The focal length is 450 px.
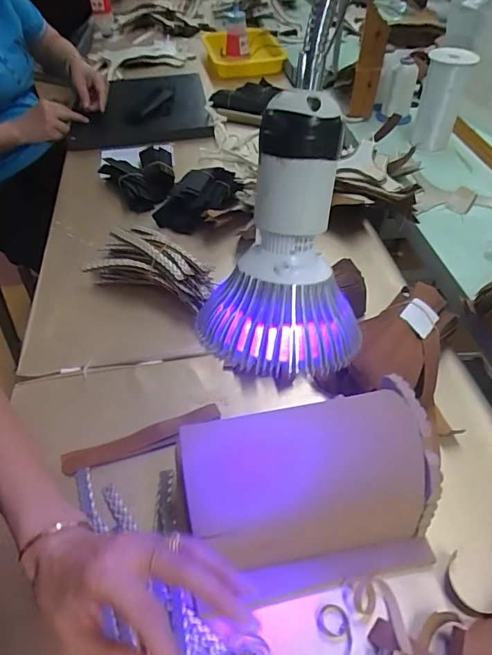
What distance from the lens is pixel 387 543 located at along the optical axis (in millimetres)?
391

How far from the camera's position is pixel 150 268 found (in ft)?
1.96

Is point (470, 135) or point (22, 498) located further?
point (470, 135)

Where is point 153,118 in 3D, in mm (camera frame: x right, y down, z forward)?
(-183, -414, 890)

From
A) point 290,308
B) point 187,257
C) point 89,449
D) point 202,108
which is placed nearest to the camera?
point 290,308

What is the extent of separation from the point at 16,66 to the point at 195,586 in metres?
1.05

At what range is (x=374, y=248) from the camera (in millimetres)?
683

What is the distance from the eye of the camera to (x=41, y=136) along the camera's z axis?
0.88m

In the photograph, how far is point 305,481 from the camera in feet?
1.17

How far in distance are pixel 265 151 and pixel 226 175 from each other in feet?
1.96

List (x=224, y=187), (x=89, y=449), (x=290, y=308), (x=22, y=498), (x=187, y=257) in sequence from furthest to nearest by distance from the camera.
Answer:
(x=224, y=187)
(x=187, y=257)
(x=89, y=449)
(x=22, y=498)
(x=290, y=308)

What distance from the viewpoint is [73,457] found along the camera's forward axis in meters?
0.46

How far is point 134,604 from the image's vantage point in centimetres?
24.5

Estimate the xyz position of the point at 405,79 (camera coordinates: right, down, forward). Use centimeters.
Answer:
(29.4, -46.0, 83.3)

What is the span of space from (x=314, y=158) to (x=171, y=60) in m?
1.13

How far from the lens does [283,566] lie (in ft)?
1.25

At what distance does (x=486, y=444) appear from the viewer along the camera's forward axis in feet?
1.52

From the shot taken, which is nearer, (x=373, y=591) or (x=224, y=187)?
(x=373, y=591)

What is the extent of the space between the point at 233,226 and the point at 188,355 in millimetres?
238

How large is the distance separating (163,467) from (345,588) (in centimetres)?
20.0

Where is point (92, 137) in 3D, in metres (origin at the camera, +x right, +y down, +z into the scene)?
(-0.309, -0.383, 0.906)

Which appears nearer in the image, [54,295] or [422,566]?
[422,566]

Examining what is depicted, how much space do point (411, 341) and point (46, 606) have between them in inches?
15.88
